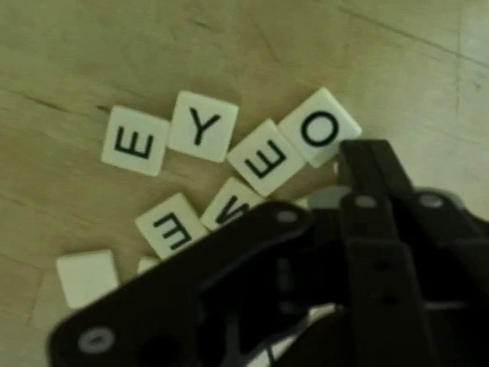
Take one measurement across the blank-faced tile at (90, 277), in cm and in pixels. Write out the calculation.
Real size ~ 2.0 cm
Edge pixels: (60, 285), (116, 271)
Apparent size = sqrt((116 - 60)**2 + (285 - 271)**2) = 58 px
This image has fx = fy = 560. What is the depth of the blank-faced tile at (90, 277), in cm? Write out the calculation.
Depth = focal length * real size / apparent size = 560 * 2.0 / 58 = 19.3 cm
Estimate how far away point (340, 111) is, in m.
0.17
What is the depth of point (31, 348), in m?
0.20
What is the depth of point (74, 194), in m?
0.18
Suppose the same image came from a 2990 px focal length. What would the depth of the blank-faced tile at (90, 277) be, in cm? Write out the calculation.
Depth = focal length * real size / apparent size = 2990 * 2.0 / 58 = 103.1 cm
